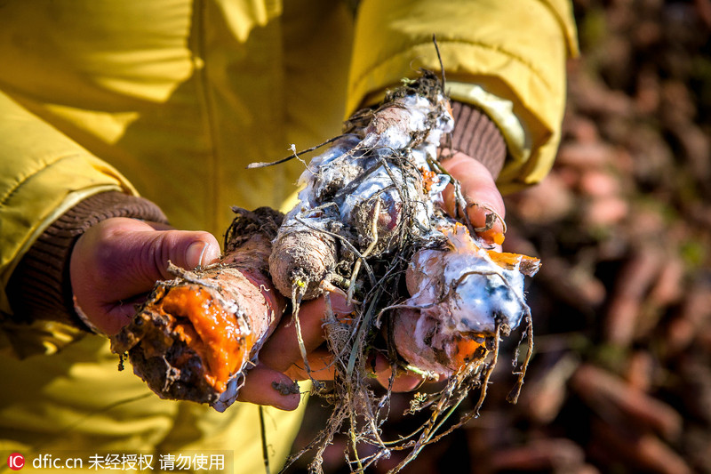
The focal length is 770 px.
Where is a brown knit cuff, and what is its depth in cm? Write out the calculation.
Location: (55, 252)
Opposite edges: (14, 321), (124, 195)
Size in the image = sqrt((124 - 14)^2 + (321 - 195)^2) = 167 px
Real size: about 9.0 cm
Distance = focal length * real size / size in the image = 770 * 9.0 / 167 = 41.5 cm
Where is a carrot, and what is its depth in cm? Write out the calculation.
Location: (209, 318)
Opposite edges: (155, 391), (280, 215)
Size in the image = sqrt((280 - 155)^2 + (391 - 215)^2) = 216 px
Real size: about 8.9 cm
Distance = focal length * real size / size in the image = 770 * 8.9 / 216 = 31.7 cm
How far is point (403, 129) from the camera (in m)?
0.402
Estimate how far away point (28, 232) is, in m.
0.403
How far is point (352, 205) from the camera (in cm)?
37.7
